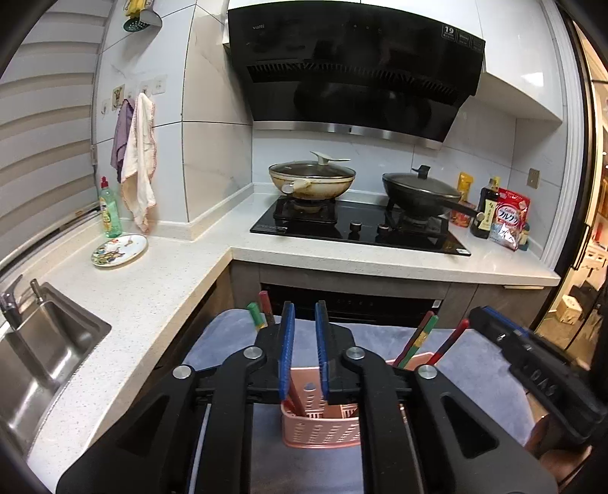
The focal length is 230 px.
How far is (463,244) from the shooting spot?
74.8cm

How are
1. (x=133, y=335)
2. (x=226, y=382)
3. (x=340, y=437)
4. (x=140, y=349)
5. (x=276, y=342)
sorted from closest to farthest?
1. (x=226, y=382)
2. (x=276, y=342)
3. (x=340, y=437)
4. (x=140, y=349)
5. (x=133, y=335)

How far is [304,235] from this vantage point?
0.726m

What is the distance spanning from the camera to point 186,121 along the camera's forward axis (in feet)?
1.723

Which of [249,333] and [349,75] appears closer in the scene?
[249,333]

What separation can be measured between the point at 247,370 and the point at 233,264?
0.636 m

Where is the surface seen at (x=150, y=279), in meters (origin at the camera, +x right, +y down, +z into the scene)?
(-0.369, 0.078, 0.468)

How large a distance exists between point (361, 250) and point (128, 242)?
0.735 meters

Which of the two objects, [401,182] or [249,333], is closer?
[249,333]

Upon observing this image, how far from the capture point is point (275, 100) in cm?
84.6

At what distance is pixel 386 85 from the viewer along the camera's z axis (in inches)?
27.86

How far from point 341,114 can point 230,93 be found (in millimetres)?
468

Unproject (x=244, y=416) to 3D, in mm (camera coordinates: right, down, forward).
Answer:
(-16, 45, 48)

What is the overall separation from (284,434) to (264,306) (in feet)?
0.675

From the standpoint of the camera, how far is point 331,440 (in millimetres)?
225

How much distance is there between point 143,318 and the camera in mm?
358

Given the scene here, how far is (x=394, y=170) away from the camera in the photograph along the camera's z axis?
3.397ft

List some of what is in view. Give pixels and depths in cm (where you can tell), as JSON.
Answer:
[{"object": "blue-grey mat", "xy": [220, 342], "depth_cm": 40.6}, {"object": "pink perforated utensil basket", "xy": [321, 428], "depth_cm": 19.2}, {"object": "decorated plate", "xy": [120, 251], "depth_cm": 54.6}, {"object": "sink", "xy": [42, 353]}, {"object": "green bottle", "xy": [110, 213], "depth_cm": 61.0}]
